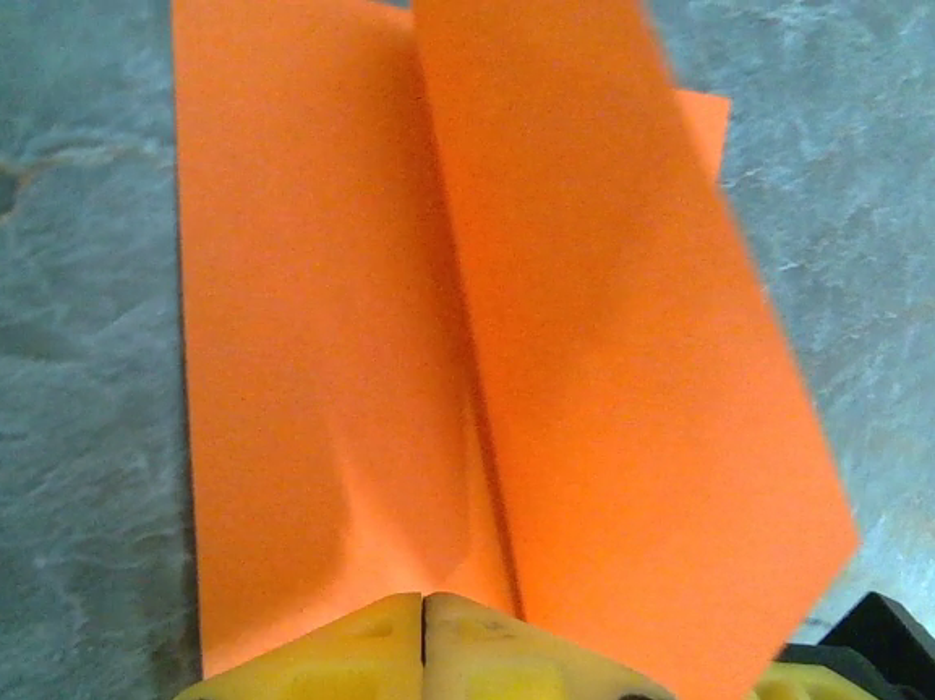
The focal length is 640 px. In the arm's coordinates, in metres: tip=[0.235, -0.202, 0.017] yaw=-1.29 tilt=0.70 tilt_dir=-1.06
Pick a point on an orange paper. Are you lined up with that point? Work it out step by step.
Orange paper: pixel (344, 449)
Where the gripper would land if lowered straight down: (403, 600)
Gap right in the picture ≈ -0.009 m
Gap up in the picture ≈ 0.029 m
Picture right, in the arm's axes = (cos(yaw), sin(yaw)) = (cos(-1.29), sin(-1.29)) = (0.277, -0.961)
Picture up, in the arm's axes = (-sin(yaw), cos(yaw)) = (0.961, 0.277)
Move = gap right * picture right + gap up * picture up = -0.009 * (0.277, -0.961) + 0.029 * (0.961, 0.277) = (0.025, 0.017) m
New position = tip + move = (0.235, -0.202) + (0.025, 0.017) = (0.260, -0.185) m
Distance to move = sqrt(0.025^2 + 0.017^2) = 0.030 m
Lined up (within 0.02 m)? 0.030 >= 0.02, so no
